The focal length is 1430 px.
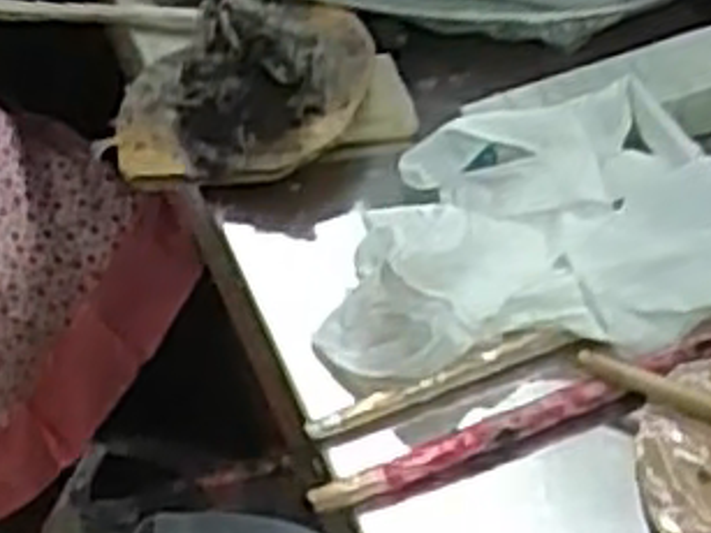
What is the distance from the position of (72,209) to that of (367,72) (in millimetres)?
393

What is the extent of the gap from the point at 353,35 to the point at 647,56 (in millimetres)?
127

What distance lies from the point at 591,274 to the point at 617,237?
0.024m

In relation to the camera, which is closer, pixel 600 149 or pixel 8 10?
pixel 600 149

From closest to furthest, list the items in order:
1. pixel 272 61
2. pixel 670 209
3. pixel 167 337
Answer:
pixel 670 209 → pixel 272 61 → pixel 167 337

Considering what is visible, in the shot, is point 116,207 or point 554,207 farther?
point 116,207

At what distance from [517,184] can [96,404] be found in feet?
1.717

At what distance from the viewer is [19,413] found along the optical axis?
101.9 centimetres

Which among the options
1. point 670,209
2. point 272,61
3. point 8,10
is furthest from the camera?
point 8,10

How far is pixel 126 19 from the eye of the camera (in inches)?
27.69

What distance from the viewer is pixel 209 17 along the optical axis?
63.2 cm

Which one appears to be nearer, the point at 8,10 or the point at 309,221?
the point at 309,221

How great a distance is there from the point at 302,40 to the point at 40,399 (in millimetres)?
482

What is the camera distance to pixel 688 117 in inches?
23.58

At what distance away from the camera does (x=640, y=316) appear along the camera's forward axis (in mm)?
494

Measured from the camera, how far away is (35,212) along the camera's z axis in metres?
0.946

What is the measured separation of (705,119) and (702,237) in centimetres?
10.0

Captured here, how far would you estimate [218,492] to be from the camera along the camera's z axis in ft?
3.072

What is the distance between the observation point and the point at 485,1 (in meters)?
0.657

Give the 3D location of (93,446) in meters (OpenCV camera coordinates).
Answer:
(-0.182, 0.125, 0.984)

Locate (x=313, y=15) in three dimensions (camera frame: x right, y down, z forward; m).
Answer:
(-0.019, -0.111, 0.635)

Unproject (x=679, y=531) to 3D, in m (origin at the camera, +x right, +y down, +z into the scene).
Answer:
(0.099, 0.081, 0.435)

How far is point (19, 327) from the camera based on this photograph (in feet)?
3.114
